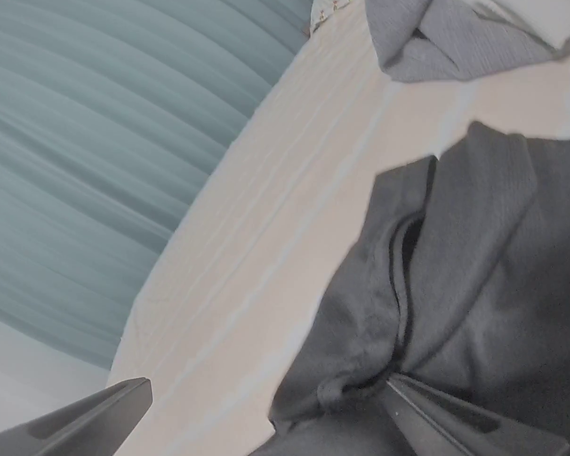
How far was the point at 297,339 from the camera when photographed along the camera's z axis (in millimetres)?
144

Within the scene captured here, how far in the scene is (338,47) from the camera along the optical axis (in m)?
0.448

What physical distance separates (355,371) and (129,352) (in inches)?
31.41

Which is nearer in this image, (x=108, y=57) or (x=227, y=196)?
(x=227, y=196)

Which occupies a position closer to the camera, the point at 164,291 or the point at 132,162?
the point at 164,291

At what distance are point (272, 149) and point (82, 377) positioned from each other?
241.3 cm

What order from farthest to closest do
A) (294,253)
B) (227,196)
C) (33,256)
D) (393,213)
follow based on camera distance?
(33,256) → (227,196) → (294,253) → (393,213)

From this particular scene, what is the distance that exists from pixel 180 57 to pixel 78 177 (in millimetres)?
815

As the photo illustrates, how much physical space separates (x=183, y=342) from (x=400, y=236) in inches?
11.85

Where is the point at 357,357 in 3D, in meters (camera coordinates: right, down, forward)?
(0.030, 0.050, 0.087)

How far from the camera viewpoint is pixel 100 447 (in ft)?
0.133

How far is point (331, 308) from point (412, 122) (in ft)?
0.490

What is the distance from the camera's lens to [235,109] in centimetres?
114.0

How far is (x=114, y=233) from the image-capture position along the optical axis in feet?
3.977

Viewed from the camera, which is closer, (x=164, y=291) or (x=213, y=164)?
(x=164, y=291)

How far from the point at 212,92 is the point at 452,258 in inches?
49.84

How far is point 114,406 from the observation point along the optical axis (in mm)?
52

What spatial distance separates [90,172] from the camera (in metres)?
1.046

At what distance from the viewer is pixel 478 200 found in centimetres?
8.3

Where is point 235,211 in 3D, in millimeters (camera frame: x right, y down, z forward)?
(-81, -28, 400)

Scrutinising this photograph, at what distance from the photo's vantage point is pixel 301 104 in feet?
1.410

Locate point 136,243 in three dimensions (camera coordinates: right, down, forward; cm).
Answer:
(-87.6, 7.6, 127.9)

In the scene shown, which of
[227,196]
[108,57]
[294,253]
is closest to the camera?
[294,253]
